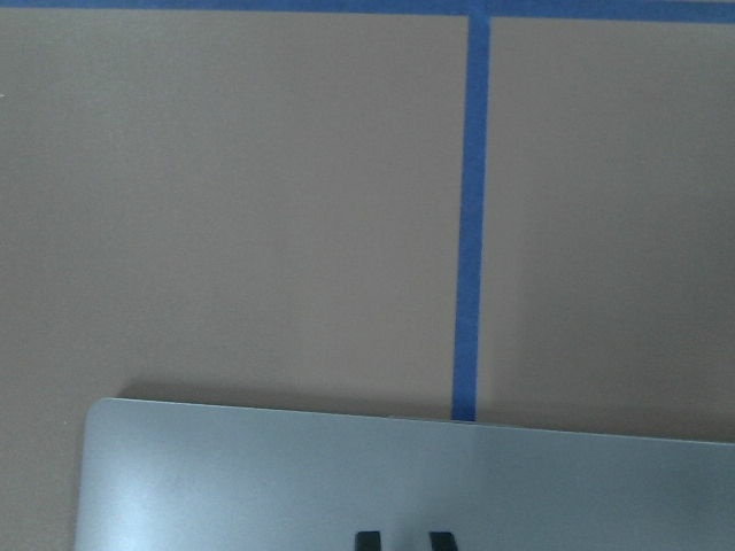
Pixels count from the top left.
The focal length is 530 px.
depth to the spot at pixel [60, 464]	23.5cm
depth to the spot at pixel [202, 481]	22.1cm
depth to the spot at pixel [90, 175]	24.6cm
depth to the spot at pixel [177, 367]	23.6cm
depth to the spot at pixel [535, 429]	21.4cm
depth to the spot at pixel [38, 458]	23.6cm
